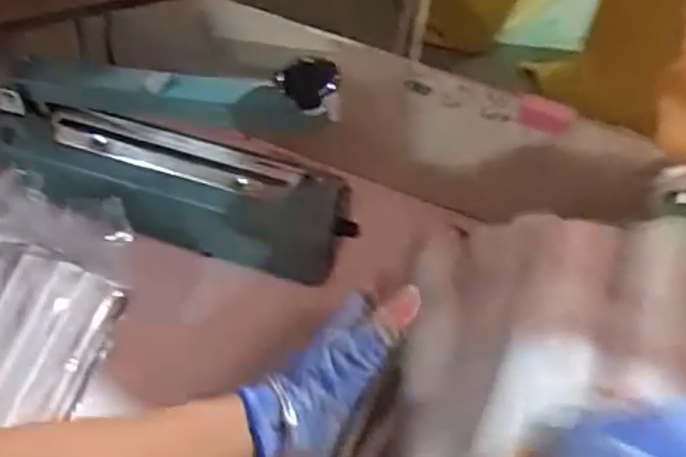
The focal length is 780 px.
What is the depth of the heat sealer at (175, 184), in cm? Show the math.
Edge pixels: (0, 101), (349, 200)
Actual size ≈ 29.2 cm
Size in the image = sqrt((349 - 0)^2 + (200 - 101)^2) = 363 px
Distance = focal length * actual size / size in the image = 780 * 29.2 / 363 = 62.7 cm
